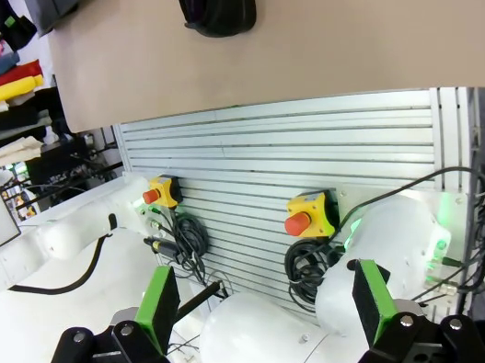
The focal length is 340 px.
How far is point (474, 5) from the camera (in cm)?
27.1
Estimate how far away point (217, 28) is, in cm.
40.4
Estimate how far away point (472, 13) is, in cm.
27.6
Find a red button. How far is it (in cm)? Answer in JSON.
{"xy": [298, 221], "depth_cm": 59.8}
